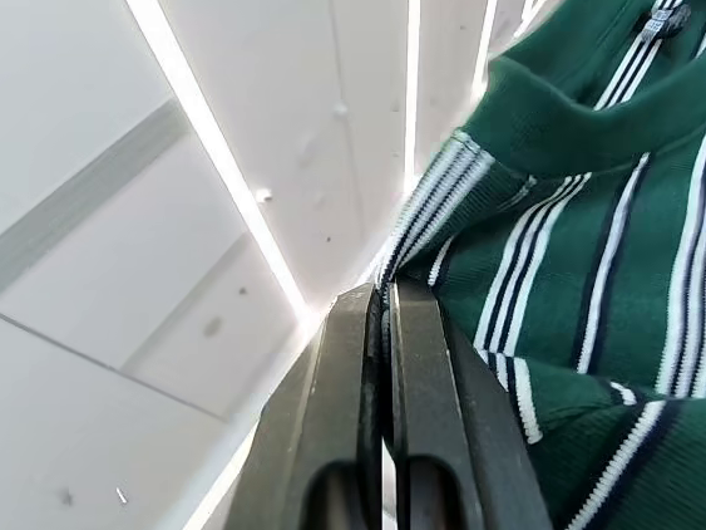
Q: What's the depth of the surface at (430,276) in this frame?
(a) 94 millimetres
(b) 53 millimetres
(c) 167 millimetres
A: a
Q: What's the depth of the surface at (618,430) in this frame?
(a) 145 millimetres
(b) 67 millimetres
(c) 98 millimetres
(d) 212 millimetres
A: b
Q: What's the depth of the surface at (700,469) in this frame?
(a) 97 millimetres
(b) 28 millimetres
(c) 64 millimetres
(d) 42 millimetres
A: c
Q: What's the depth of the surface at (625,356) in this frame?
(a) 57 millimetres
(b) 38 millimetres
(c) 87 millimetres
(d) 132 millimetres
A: c
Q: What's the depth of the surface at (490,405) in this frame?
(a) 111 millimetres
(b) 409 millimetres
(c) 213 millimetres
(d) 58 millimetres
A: d
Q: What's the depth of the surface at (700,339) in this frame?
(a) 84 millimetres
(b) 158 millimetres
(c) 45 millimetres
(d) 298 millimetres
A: a
